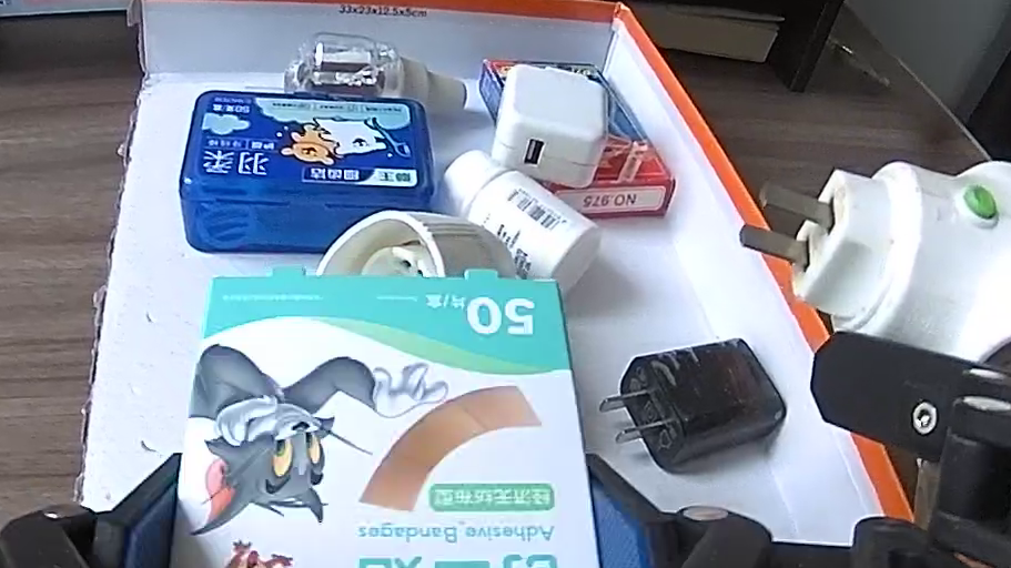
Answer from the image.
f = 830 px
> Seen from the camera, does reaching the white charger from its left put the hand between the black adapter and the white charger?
no
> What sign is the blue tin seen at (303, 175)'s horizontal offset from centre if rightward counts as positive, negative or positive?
negative
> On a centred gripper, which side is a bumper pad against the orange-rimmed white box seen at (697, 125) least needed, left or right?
left
